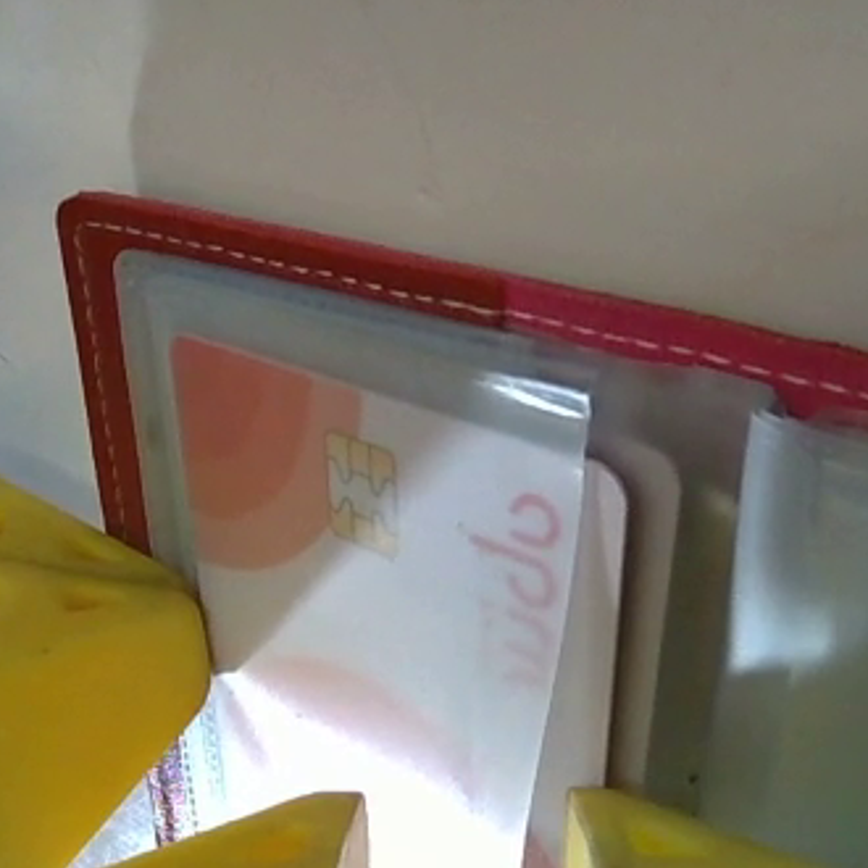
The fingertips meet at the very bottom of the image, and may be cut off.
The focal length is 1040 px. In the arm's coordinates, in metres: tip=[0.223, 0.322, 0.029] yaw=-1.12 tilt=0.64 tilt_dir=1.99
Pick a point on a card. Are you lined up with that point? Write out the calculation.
Card: at (403, 608)
Spot straight below the gripper: (520, 789)
Offset right in the picture ≈ -0.014 m
Offset up in the picture ≈ 0.015 m
Picture right, in the arm's axes = (cos(yaw), sin(yaw)) = (cos(-1.12), sin(-1.12)) = (0.436, -0.900)
Picture up, in the arm's axes = (-sin(yaw), cos(yaw)) = (0.900, 0.436)
Move = offset right × picture right + offset up × picture up = -0.014 × (0.436, -0.900) + 0.015 × (0.900, 0.436) = (0.007, 0.019) m
New position = tip + move = (0.223, 0.322) + (0.007, 0.019) = (0.230, 0.341) m
Length of the move = √(0.007² + 0.019²) = 0.02025 m
Lined up (within 0.02 m)? 0.02025 ≥ 0.02, so no
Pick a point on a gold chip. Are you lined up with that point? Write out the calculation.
Gold chip: at (366, 487)
Spot straight below the gripper: (520, 789)
Offset right in the picture ≈ -0.019 m
Offset up in the picture ≈ 0.027 m
Picture right, in the arm's axes = (cos(yaw), sin(yaw)) = (cos(-1.12), sin(-1.12)) = (0.436, -0.900)
Picture up, in the arm's axes = (-sin(yaw), cos(yaw)) = (0.900, 0.436)
Move = offset right × picture right + offset up × picture up = -0.019 × (0.436, -0.900) + 0.027 × (0.900, 0.436) = (0.016, 0.029) m
New position = tip + move = (0.223, 0.322) + (0.016, 0.029) = (0.239, 0.351) m
Length of the move = √(0.016² + 0.029²) = 0.033 m
Lined up (within 0.02 m)? 0.033 ≥ 0.02, so no
